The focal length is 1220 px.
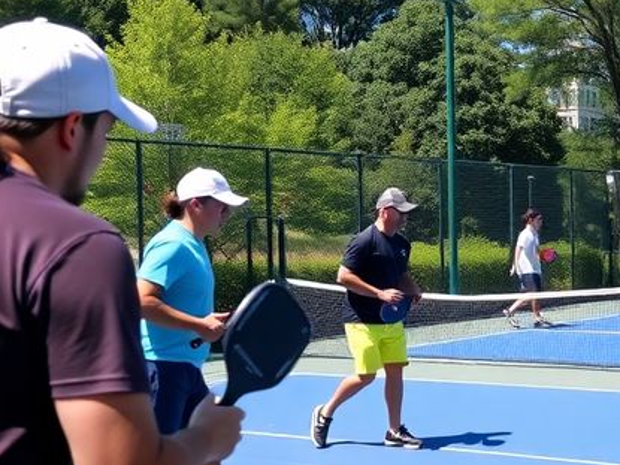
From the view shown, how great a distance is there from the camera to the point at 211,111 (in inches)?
1320

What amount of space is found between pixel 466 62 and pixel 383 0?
30950 mm

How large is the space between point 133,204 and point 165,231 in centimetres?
1394

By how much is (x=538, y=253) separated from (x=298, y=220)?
13.0 feet

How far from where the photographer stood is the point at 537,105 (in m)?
43.5

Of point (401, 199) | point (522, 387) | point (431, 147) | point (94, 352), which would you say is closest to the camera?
point (94, 352)

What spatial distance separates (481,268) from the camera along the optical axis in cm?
2335

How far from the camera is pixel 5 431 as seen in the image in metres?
1.74

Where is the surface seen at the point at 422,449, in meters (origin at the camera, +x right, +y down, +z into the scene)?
(0.87, 1.68, 9.41)

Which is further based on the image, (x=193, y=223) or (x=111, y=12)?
(x=111, y=12)

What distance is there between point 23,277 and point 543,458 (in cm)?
768

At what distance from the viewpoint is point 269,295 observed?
2.50 meters

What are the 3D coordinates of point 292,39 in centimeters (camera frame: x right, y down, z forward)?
(-63, -710, 4555)

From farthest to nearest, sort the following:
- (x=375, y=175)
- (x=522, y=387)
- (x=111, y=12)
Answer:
1. (x=111, y=12)
2. (x=375, y=175)
3. (x=522, y=387)

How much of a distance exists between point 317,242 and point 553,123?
1053 inches

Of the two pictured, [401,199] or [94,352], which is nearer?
[94,352]

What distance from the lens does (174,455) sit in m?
1.84

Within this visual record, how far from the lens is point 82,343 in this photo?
1.67 metres

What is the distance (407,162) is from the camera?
848 inches

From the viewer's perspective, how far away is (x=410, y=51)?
45.0 metres

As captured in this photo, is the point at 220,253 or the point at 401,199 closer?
the point at 401,199

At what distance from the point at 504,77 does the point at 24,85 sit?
36.6 m

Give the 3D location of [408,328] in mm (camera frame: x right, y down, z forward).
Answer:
(1576, 1530, 19510)
